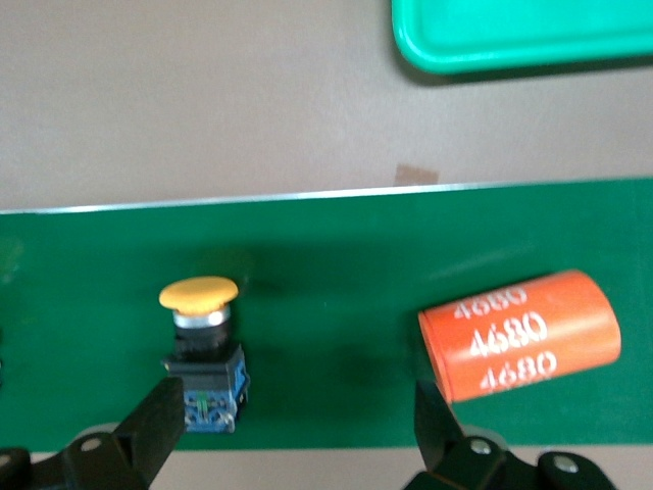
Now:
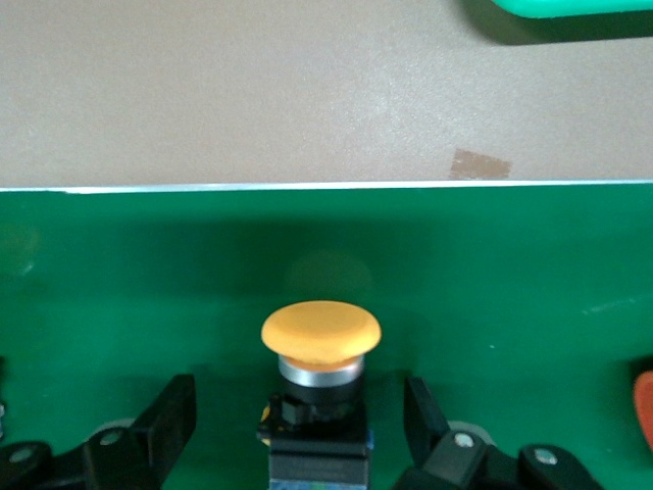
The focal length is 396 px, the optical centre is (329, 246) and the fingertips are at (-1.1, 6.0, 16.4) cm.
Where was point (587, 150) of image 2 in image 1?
[494, 161]
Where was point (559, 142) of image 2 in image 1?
[474, 156]
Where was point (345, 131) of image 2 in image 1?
[315, 154]
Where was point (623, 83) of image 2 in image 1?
[516, 113]
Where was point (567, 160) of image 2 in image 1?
[481, 169]
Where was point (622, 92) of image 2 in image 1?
[516, 119]
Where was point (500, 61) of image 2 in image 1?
[425, 100]
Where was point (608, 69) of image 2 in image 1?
[504, 104]
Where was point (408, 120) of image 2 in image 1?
[361, 145]
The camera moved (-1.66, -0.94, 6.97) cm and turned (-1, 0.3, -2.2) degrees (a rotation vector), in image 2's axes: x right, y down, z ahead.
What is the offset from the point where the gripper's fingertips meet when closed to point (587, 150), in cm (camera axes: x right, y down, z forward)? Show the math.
Match in image 1: (494, 161)
Lens distortion: small
Corrected for the turn = (494, 161) rotated by (1, -0.3, 2.2) degrees = (495, 160)
Disparity in x = 495 - 587 = -92 px
Pixels from centre = 495 - 329 = 166 px
Depth = (focal length * move right - pixels from centre * move ahead) / disparity = (396 * (-1.66) - 166 * 6.97) / (-92) = (-657.36 - 1157.02) / (-92) = -1814.38 / (-92) = 19.7 cm
Right of the camera ~ 13.0 cm
Down from the camera ~ -4.9 cm
Offset = (right, down, depth) - fingertips = (13.0, -4.9, 19.7) - (-1.1, 6.0, 16.4) = (14.1, -10.9, 3.3) cm
If I closed now, would that point be between the fingertips? no
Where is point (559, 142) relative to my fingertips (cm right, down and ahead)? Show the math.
Match in image 1: (474, 156)
Lens distortion: small
Corrected for the turn = (474, 156) rotated by (1, -0.3, 2.2) degrees = (476, 155)
Disparity in x = 476 - 559 = -83 px
Pixels from centre = 476 - 329 = 147 px
Depth = (focal length * move right - pixels from centre * move ahead) / disparity = (396 * (-1.66) - 147 * 6.97) / (-83) = (-657.36 - 1024.59) / (-83) = -1681.95 / (-83) = 20.3 cm
Right of the camera ~ 12.0 cm
Down from the camera ~ -5.4 cm
Offset = (right, down, depth) - fingertips = (12.0, -5.4, 20.3) - (-1.1, 6.0, 16.4) = (13.1, -11.4, 3.9) cm
If I closed now, would that point be between the fingertips? no
